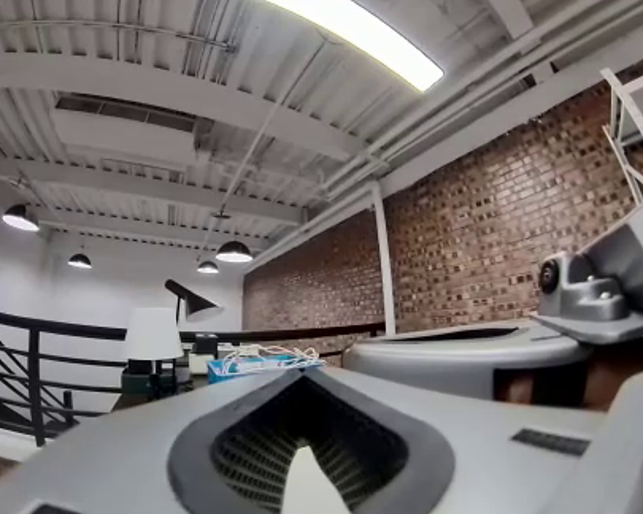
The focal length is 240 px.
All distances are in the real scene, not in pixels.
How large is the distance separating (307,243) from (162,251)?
314.8 centimetres

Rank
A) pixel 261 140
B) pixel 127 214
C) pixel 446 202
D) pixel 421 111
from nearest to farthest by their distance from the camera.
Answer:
pixel 421 111 < pixel 446 202 < pixel 261 140 < pixel 127 214

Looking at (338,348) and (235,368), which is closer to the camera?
(235,368)

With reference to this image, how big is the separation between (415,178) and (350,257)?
1186mm

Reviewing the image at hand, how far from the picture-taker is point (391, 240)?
2464 mm

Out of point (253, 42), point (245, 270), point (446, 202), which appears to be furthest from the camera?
point (245, 270)

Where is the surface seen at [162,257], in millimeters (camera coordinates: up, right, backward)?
(-26, -3294, -4347)

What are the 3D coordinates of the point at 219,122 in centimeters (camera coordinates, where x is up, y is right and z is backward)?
(131.4, -96.0, -200.7)

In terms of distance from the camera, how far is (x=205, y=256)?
4804mm

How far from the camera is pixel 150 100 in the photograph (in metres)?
1.307

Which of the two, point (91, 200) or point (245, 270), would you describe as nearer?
point (91, 200)

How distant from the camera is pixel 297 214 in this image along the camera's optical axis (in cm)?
385.0

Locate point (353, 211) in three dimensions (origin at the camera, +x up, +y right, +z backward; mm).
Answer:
(561, 400, -2961)

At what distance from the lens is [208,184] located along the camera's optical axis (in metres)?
3.006

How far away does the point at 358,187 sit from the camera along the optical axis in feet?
9.149

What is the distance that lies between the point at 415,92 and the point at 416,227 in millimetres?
1226

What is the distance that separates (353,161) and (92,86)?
229.5 centimetres

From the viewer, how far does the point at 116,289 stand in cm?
372.6

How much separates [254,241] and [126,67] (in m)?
4.003

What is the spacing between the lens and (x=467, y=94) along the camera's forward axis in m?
1.478

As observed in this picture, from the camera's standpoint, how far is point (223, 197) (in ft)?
10.452

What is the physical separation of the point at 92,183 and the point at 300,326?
3.566 m

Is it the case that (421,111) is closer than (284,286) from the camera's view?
Yes
